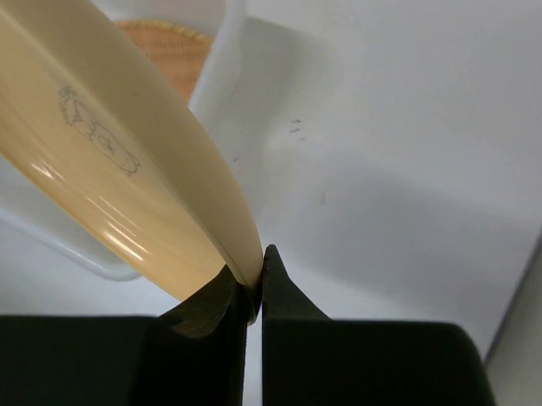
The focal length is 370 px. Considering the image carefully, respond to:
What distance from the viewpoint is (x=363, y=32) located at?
1.359ft

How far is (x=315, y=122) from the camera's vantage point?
42.9 centimetres

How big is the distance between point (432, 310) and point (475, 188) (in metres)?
0.15

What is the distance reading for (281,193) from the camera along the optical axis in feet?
1.44

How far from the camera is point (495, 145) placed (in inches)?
15.47

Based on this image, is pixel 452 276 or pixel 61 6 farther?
pixel 452 276

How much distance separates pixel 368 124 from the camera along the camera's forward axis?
0.42m

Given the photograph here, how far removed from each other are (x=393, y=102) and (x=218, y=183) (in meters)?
0.37

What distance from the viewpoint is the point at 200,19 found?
403 mm

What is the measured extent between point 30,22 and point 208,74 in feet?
0.87

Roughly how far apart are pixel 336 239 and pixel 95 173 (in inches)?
11.81

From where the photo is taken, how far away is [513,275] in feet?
1.29

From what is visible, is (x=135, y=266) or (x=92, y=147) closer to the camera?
(x=92, y=147)

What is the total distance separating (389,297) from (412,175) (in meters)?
0.14

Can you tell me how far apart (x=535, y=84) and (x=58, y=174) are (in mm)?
453

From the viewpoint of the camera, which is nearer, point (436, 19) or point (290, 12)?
point (436, 19)

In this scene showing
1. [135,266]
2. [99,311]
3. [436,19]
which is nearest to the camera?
[135,266]

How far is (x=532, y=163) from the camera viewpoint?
1.269 feet

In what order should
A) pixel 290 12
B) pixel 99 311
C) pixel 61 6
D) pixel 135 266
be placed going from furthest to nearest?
pixel 99 311
pixel 290 12
pixel 135 266
pixel 61 6

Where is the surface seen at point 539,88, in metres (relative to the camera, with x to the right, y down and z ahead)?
(0.286, -0.122, 0.383)

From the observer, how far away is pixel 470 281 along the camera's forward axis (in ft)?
1.32

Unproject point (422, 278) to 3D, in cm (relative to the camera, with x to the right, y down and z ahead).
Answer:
(17.2, 8.6, 41.2)

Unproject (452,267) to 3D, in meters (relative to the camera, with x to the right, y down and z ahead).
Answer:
(0.203, 0.072, 0.406)
